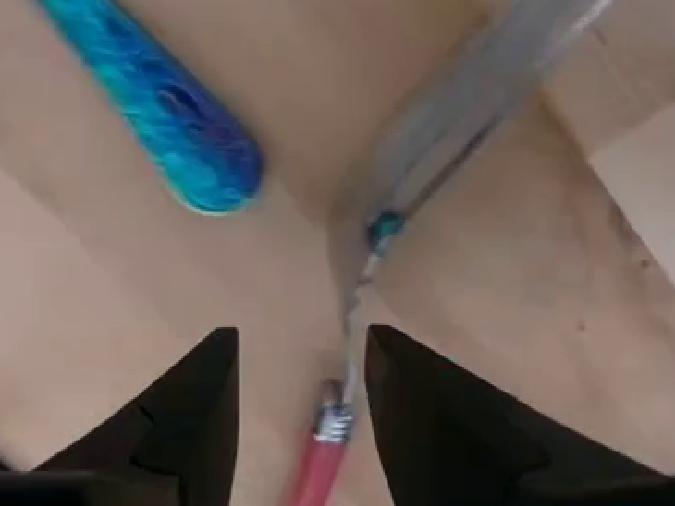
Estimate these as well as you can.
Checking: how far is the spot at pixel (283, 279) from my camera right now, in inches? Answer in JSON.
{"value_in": 4.7}
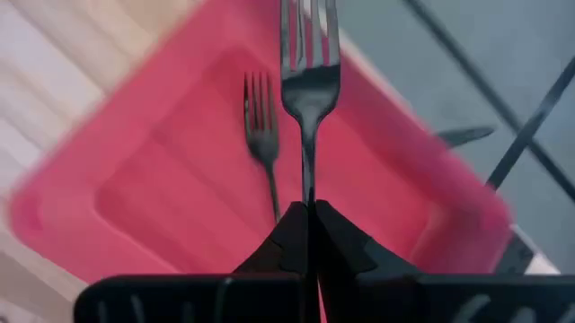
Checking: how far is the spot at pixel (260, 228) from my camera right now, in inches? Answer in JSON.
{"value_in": 8.8}
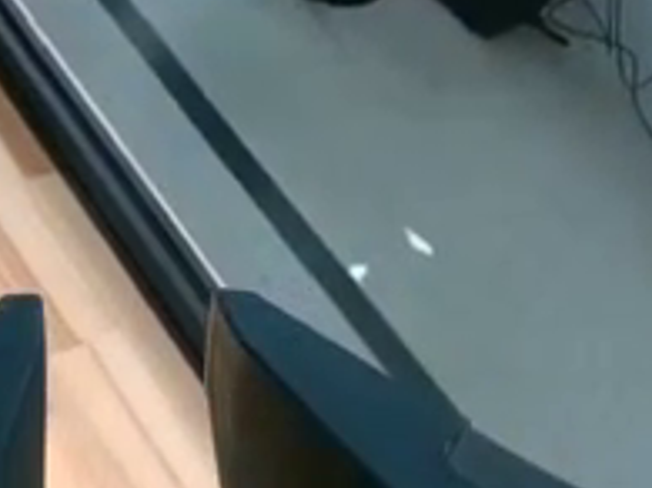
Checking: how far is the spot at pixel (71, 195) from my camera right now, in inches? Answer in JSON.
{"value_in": 17.7}
